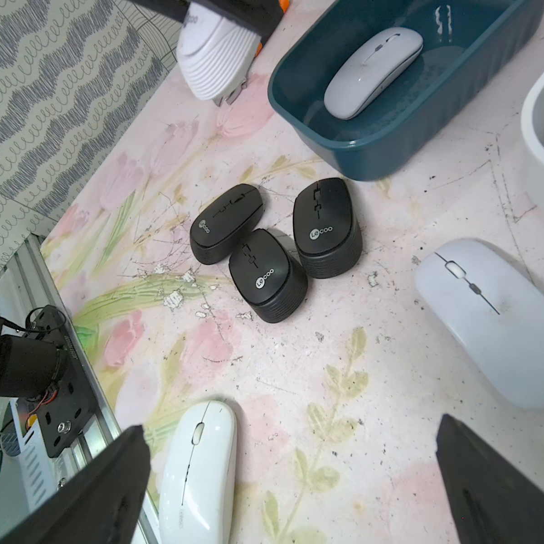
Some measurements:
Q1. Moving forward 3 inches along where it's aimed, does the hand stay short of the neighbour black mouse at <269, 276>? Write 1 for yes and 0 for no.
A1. 1

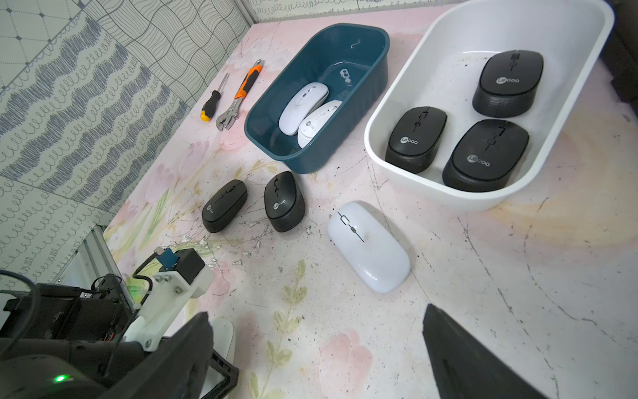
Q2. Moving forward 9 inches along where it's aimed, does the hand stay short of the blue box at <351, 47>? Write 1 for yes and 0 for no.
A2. 1

